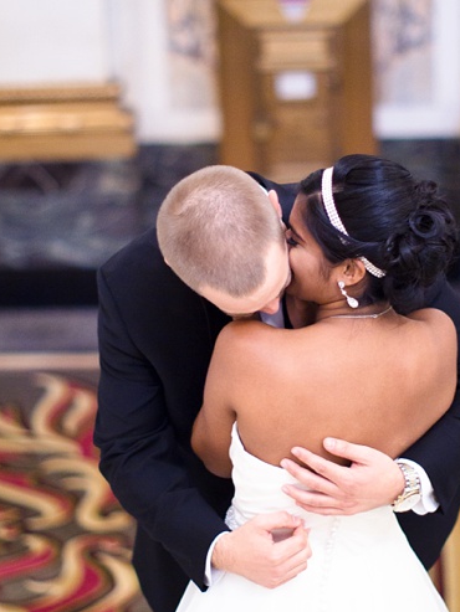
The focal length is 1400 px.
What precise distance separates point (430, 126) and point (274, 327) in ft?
16.6

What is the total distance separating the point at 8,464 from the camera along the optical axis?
204 inches

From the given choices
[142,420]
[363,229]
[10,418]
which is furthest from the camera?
[10,418]

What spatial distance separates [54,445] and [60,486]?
1.25 feet

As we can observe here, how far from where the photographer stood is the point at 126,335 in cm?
235

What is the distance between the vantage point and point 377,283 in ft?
6.65

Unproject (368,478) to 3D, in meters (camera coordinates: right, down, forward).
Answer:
(0.21, 0.26, 2.08)

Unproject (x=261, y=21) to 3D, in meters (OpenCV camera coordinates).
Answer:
(0.15, -1.37, 6.82)

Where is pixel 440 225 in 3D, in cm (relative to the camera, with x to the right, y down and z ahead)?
(30, -12, 200)

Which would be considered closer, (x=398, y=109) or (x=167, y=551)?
(x=167, y=551)

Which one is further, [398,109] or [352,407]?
[398,109]

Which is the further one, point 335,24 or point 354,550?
point 335,24

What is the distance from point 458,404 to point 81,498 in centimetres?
274

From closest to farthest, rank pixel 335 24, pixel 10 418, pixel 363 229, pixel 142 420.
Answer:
pixel 363 229
pixel 142 420
pixel 10 418
pixel 335 24

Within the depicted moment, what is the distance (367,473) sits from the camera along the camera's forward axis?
2079mm

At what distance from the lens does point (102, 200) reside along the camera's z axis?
6.89 metres

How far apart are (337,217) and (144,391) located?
0.58 m

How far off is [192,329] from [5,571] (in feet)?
7.46

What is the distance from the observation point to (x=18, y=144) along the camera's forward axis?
6.82 meters

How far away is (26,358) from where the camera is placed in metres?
6.30

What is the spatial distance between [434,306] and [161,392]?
0.50m

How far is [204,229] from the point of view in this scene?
189 centimetres

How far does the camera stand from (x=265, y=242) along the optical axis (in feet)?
6.19
